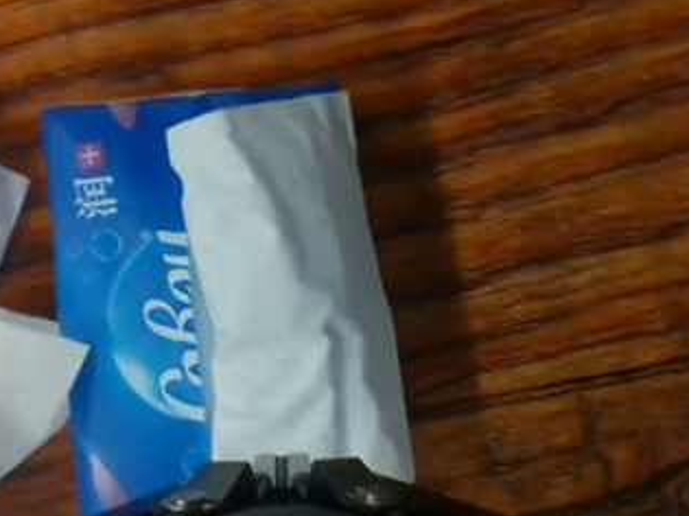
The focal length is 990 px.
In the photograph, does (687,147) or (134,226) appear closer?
(134,226)

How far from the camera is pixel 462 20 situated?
1.163ft

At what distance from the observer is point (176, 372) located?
0.992 feet

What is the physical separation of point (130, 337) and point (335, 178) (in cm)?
8.0

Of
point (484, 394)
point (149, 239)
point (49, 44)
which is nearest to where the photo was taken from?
point (149, 239)

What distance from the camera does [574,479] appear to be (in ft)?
1.207

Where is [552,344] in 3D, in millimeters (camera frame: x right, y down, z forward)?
(75, 31, 365)

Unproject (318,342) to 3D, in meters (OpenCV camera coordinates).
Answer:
(-0.008, 0.025, 0.293)

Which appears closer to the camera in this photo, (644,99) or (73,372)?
(73,372)

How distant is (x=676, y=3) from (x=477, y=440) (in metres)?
0.174

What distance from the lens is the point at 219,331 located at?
0.293 meters

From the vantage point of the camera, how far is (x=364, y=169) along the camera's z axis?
354mm

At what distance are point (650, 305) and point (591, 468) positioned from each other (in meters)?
0.063

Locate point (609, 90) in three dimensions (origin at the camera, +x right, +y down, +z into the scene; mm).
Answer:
(96, -61, 361)

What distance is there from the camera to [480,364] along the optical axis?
362 mm

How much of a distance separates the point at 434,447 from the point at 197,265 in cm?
12.2

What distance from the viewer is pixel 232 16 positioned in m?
0.346

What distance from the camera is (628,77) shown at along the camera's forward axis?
0.361 m

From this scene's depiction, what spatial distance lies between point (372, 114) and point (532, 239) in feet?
0.241

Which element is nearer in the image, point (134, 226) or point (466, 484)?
point (134, 226)

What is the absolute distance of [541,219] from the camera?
0.361m

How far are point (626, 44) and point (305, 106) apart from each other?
13.3 cm

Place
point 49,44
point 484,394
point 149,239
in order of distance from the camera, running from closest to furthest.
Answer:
point 149,239 < point 49,44 < point 484,394
